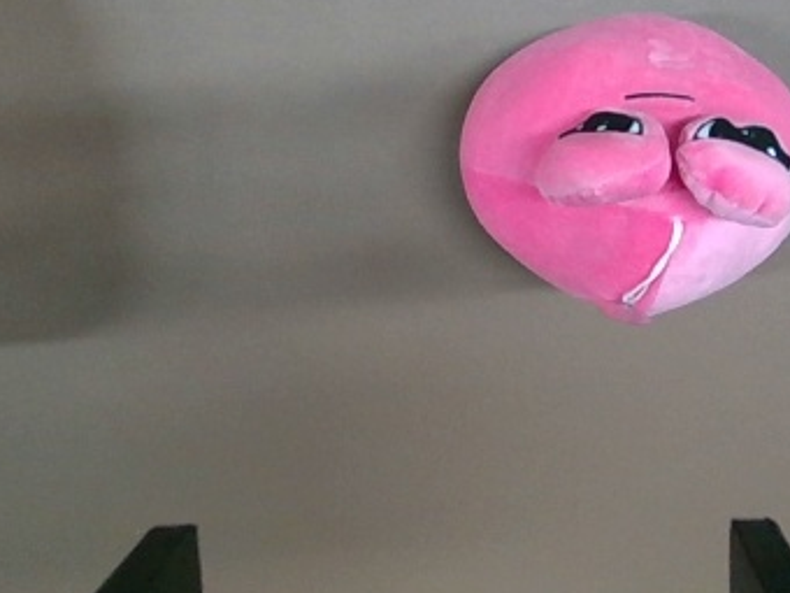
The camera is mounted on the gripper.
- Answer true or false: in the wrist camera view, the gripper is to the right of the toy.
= false
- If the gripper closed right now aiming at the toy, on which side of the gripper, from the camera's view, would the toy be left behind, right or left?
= right
